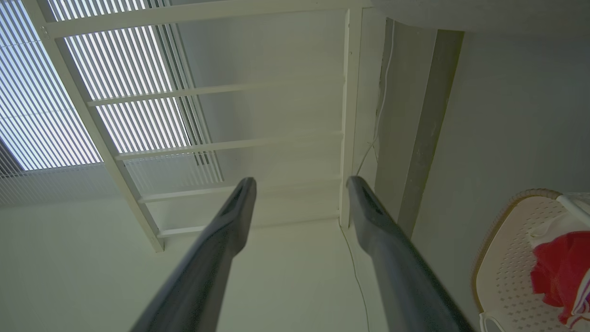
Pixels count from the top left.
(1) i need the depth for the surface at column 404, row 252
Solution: 0.069 m
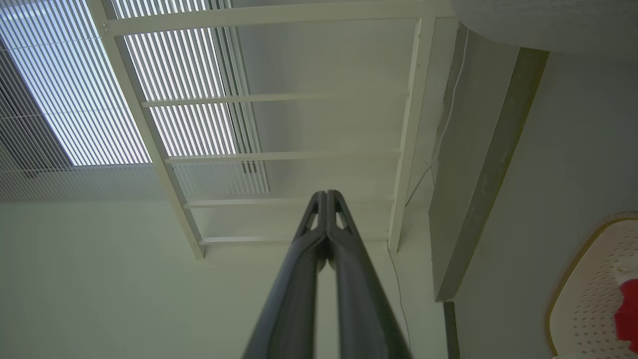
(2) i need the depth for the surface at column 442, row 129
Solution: 0.894 m
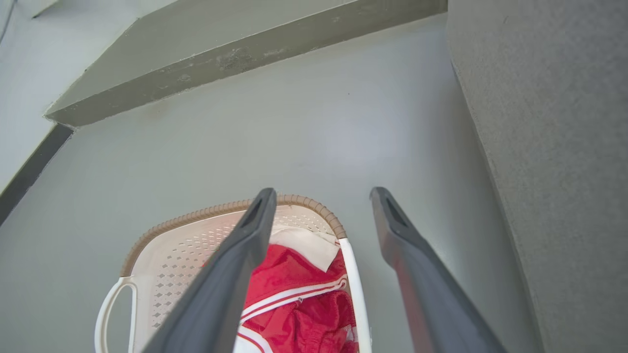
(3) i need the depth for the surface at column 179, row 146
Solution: 0.534 m
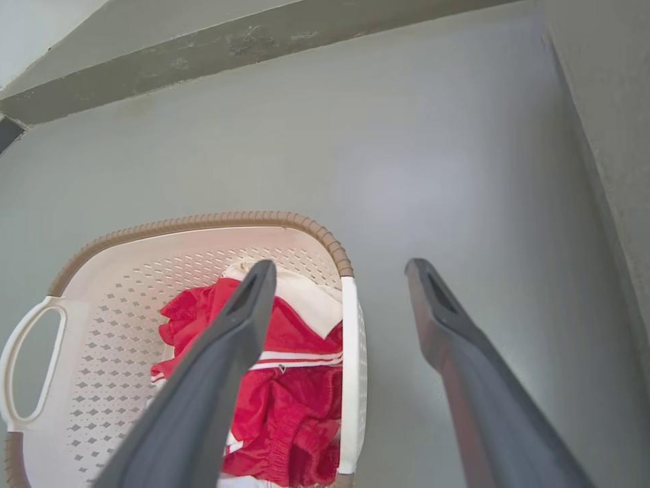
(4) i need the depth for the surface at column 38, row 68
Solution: 0.625 m
